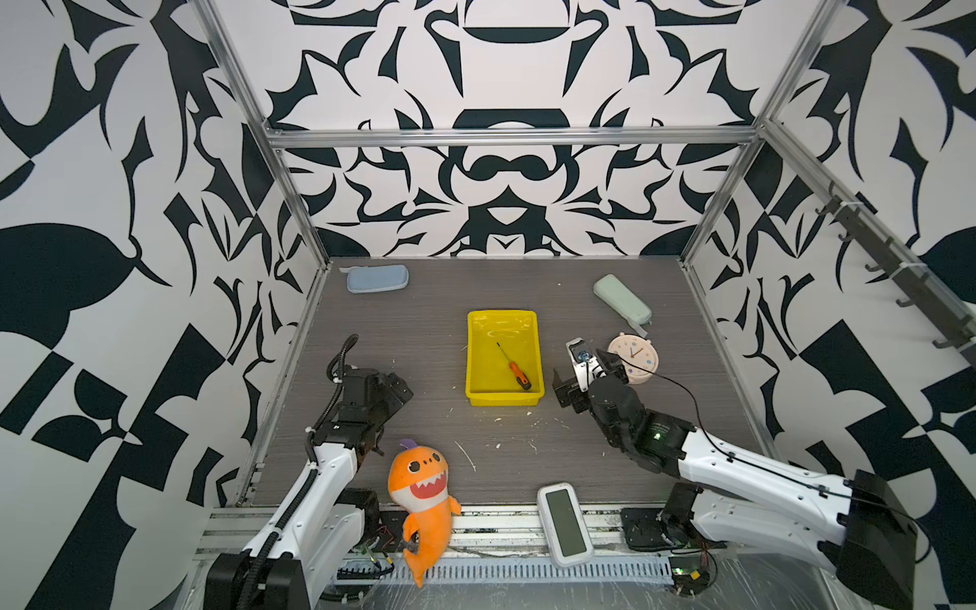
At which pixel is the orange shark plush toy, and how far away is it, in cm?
(418, 476), 74.5 cm
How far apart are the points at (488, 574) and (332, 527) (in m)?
0.316
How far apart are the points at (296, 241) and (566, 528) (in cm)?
102.6
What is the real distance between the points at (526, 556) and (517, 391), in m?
0.334
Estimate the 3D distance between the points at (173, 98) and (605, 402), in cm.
91.6
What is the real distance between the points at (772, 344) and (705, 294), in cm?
31.9
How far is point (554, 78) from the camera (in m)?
0.867
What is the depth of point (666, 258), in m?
1.263
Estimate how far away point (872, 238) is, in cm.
64.6
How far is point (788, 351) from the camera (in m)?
0.869
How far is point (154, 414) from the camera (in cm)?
64.8
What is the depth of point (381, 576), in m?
0.710
